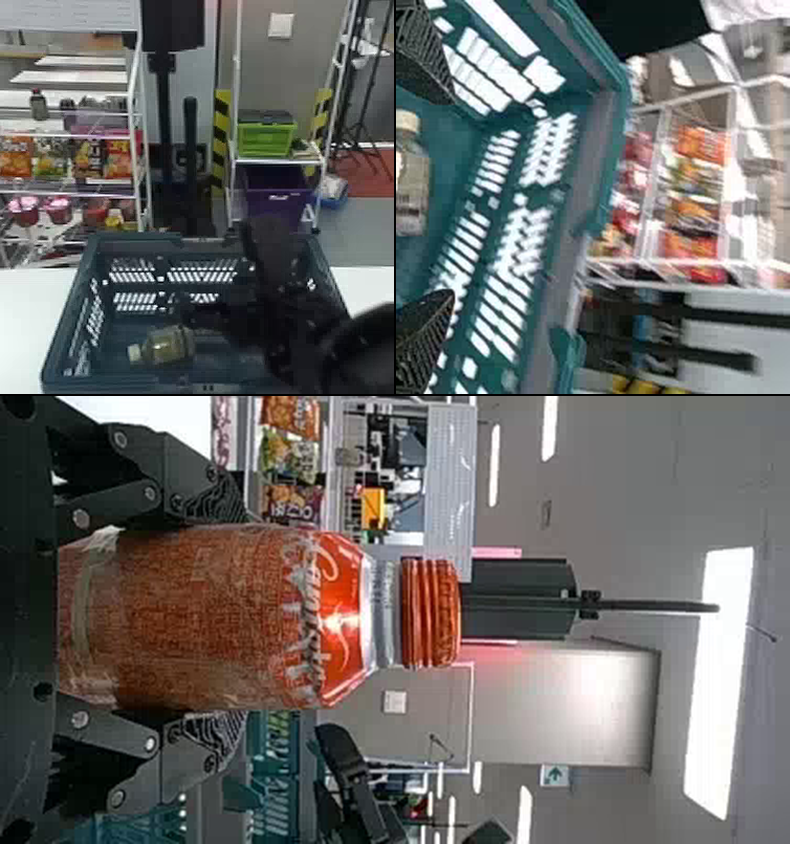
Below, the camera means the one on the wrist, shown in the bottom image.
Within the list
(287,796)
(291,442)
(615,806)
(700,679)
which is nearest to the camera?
(287,796)

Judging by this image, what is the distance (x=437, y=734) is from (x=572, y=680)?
858 mm

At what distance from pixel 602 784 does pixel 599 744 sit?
0.738m

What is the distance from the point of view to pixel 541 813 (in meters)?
3.901

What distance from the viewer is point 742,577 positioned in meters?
1.765

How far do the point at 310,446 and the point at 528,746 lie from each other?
6.511 ft

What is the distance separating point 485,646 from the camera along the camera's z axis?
235.7 cm

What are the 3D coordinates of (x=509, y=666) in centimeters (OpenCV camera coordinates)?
(66.8, 27.6, 235.6)

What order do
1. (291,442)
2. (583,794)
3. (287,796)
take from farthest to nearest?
(583,794), (291,442), (287,796)

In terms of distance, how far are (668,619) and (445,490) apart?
164.0 cm

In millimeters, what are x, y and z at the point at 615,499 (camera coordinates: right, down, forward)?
(1620, -872, 2944)

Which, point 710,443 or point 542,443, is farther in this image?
point 542,443

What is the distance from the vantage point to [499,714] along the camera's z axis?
2374 millimetres

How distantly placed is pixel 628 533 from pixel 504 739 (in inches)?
65.30

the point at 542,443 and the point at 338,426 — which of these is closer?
the point at 338,426

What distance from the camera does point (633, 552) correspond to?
8.796 feet

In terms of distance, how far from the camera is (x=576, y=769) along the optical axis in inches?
129.29

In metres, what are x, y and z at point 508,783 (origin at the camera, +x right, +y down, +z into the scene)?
(1.357, 1.987, 4.848)

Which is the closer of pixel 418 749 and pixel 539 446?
pixel 418 749

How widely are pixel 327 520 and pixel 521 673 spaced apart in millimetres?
1459

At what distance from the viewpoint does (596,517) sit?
3207mm

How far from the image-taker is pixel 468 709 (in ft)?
7.784

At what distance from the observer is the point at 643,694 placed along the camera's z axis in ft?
7.742
